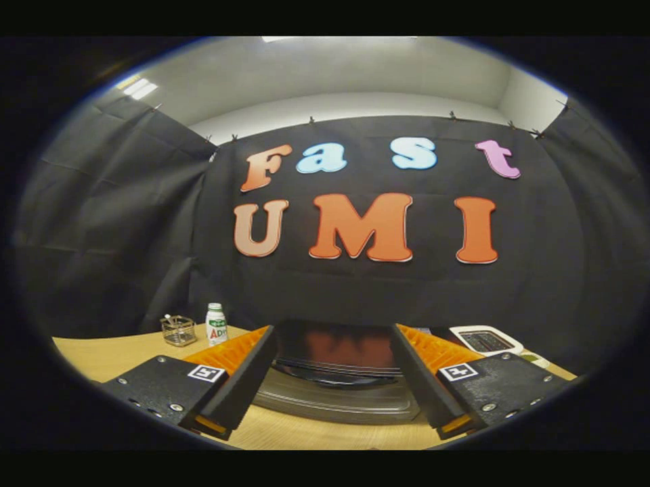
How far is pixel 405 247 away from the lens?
696 mm

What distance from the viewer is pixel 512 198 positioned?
61.0 cm

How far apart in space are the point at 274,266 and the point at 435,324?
64.1 centimetres

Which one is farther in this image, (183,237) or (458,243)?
(183,237)

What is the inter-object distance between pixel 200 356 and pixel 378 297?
668 millimetres

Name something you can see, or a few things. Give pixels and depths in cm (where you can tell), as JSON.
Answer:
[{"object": "wooden table", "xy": [99, 362]}, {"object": "green label", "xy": [215, 324], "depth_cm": 52.5}, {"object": "toaster oven", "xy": [336, 396]}, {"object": "small wire basket", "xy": [177, 330]}]

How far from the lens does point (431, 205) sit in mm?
698

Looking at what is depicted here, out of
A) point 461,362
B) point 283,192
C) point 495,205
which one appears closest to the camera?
point 461,362

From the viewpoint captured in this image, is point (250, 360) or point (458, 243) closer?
point (250, 360)

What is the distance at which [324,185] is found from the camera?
33.05 inches

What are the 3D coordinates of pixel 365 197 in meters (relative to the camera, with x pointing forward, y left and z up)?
(0.774, -0.146, 0.192)

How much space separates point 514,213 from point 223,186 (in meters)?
1.361

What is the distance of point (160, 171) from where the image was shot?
0.814 metres

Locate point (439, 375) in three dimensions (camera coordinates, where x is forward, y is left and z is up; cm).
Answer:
(6.7, -4.8, -6.5)

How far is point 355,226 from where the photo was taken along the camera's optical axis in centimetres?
76.5

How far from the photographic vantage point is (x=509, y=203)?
2.011ft

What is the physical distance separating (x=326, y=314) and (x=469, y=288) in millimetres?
513

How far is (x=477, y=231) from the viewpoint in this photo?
629mm
